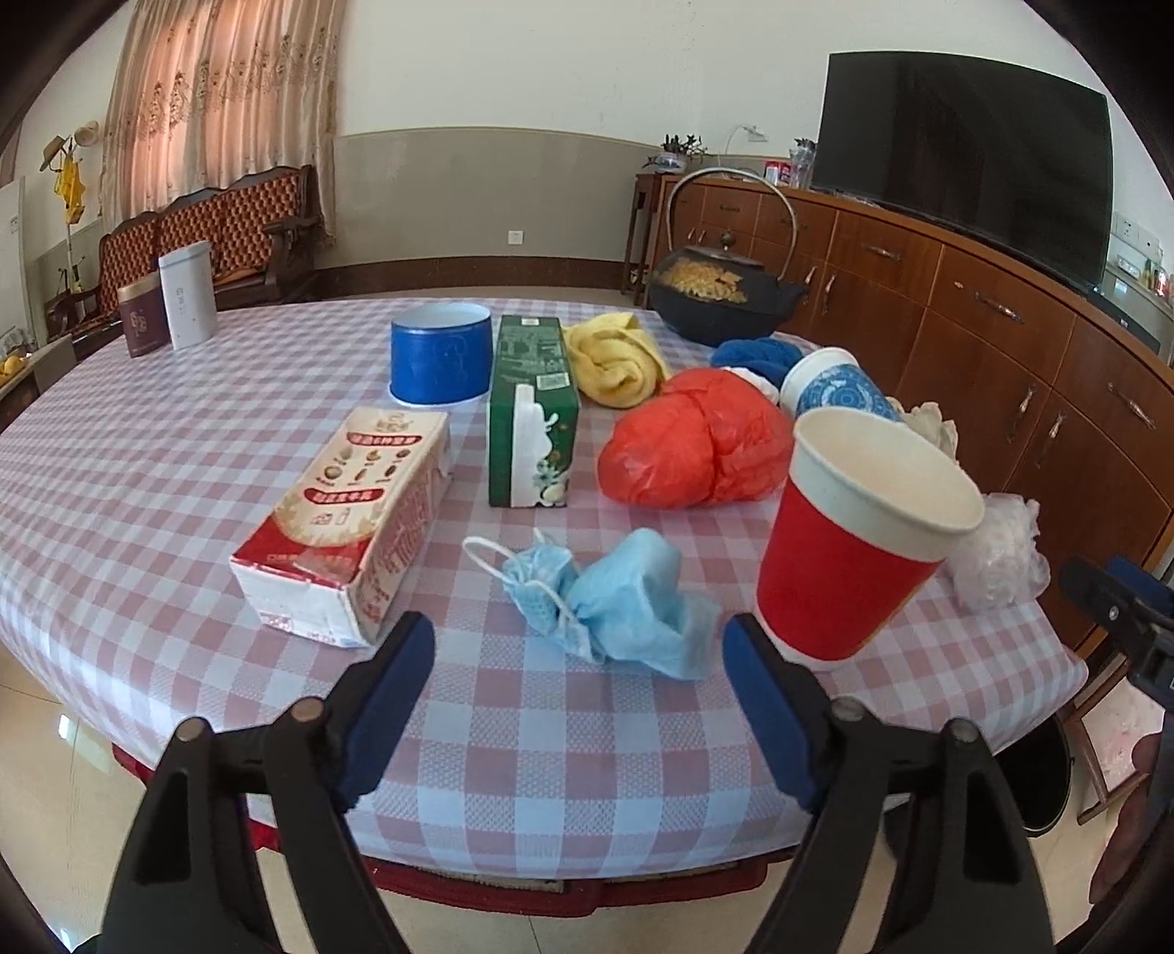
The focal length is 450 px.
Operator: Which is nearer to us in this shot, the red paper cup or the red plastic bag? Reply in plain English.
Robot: I'd say the red paper cup.
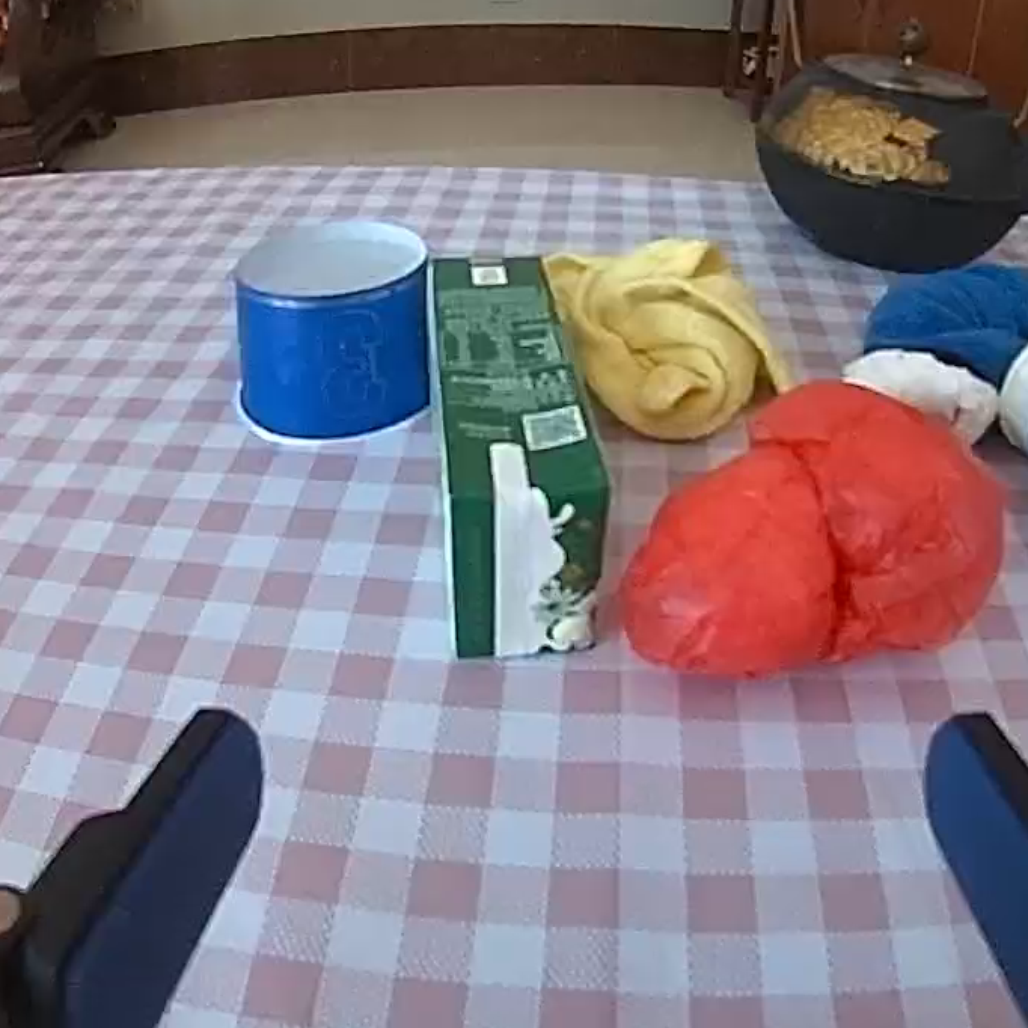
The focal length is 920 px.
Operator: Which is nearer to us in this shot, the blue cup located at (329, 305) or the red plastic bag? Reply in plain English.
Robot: I'd say the red plastic bag.
